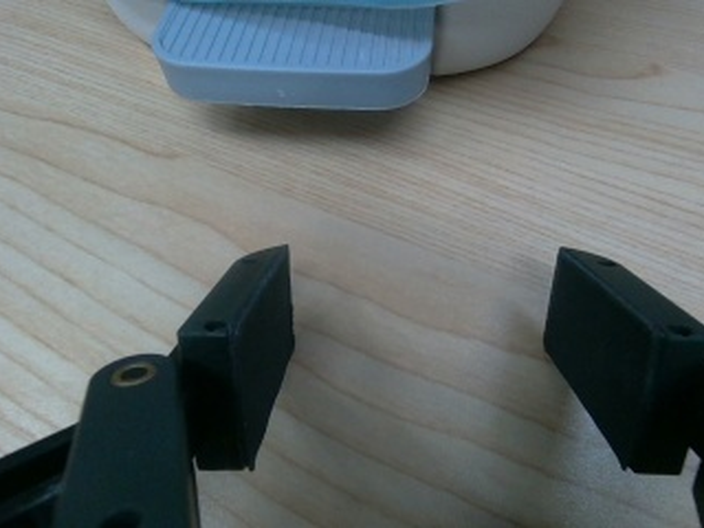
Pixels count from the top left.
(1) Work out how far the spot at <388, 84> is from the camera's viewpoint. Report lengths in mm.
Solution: 108 mm
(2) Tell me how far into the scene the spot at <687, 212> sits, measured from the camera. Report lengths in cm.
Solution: 12.4 cm
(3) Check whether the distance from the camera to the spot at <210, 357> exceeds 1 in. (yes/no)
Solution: yes
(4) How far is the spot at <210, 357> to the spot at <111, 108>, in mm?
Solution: 117 mm
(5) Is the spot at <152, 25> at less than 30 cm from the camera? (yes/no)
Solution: yes
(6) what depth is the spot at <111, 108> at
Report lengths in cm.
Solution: 15.0 cm
